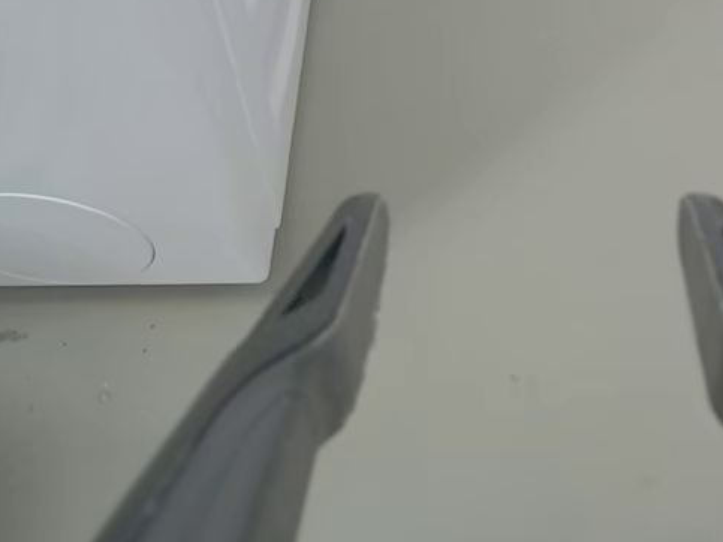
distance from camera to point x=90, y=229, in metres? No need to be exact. Maybe 0.46 metres.
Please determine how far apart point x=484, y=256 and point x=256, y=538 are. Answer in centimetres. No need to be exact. 48 centimetres or so.
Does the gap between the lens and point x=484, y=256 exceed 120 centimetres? no
